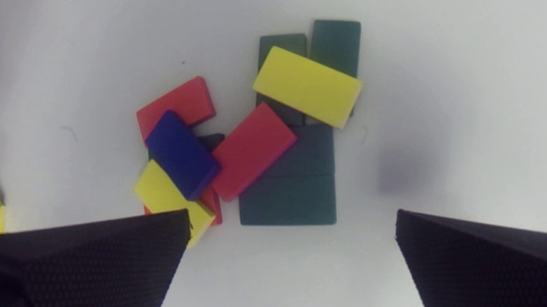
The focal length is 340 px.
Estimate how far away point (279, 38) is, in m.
0.15
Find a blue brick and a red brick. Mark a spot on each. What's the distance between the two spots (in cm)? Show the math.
Blue brick: at (181, 153), depth ≈ 14.5 cm
Red brick: at (253, 150), depth ≈ 14.0 cm
Gap across the image ≈ 3.3 cm
Depth gap = 14.5 − 14.0 = 0.5 cm
Total distance = √(gap across the image² + depth gap²) = √(3.3² + 0.5²) = 3.3 cm
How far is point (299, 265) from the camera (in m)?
0.14
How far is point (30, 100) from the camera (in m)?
0.20
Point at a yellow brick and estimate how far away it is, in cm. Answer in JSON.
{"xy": [306, 86], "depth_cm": 13.7}
